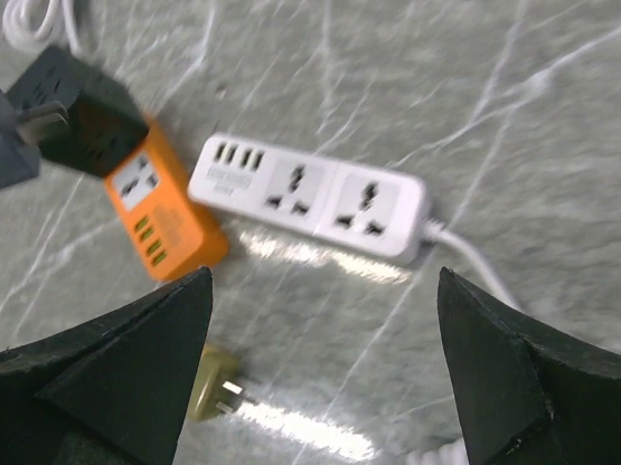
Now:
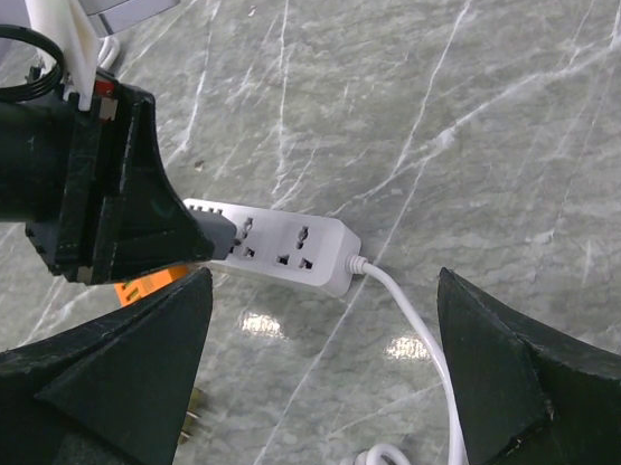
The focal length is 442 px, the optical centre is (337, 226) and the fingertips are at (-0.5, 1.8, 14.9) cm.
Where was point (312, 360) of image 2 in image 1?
[372, 334]
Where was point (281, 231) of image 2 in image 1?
[341, 186]
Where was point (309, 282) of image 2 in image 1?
[379, 249]
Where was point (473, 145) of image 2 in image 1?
[574, 95]
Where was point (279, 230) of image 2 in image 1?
[338, 184]
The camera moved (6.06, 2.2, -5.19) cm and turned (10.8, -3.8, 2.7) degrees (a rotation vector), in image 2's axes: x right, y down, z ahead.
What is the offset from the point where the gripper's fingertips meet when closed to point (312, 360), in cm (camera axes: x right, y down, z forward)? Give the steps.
Match in image 1: (372, 334)
Lens distortion: small
Corrected for the turn = (372, 334) rotated by (-10.8, 3.8, -2.7) degrees = (413, 426)
Disparity in x = 413 - 312 = 101 px
Pixels from centre = 413 - 337 = 76 px
Depth = (focal length × move right - pixels from centre × move ahead) / disparity = (442 × 6.06 - 76 × (-5.19)) / 101 = (2678.52 - (-394.44)) / 101 = 3072.96 / 101 = 30.4 cm
Right of the camera = (x - centre x) × depth / focal length = (312 - 337) × 30.4 / 442 = -1.7 cm
Down from the camera = (y - centre y) × depth / focal length = (360 - 226) × 30.4 / 442 = 9.2 cm
From the fingertips = (right, down, depth) - fingertips = (-1.7, 9.2, 30.4) - (-0.5, 1.8, 14.9) = (-1.2, 7.4, 15.5) cm
Between the fingers? no
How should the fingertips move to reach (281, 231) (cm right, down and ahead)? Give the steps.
Match in image 1: (341, 186)
Lens distortion: small
Corrected for the turn = (341, 186) rotated by (-10.8, 3.8, -2.7) degrees = (371, 269)
Disparity in x = 371 - 281 = 90 px
Pixels from centre = 371 - 337 = 34 px
Depth = (focal length × move right - pixels from centre × move ahead) / disparity = (442 × 6.06 - 34 × (-5.19)) / 90 = (2678.52 - (-176.46)) / 90 = 2854.98 / 90 = 31.7 cm
Right of the camera = (x - centre x) × depth / focal length = (281 - 337) × 31.7 / 442 = -4.0 cm
Down from the camera = (y - centre y) × depth / focal length = (231 - 226) × 31.7 / 442 = 0.4 cm
From the fingertips = (right, down, depth) - fingertips = (-4.0, 0.4, 31.7) - (-0.5, 1.8, 14.9) = (-3.5, -1.4, 16.8) cm
Between the fingers? no
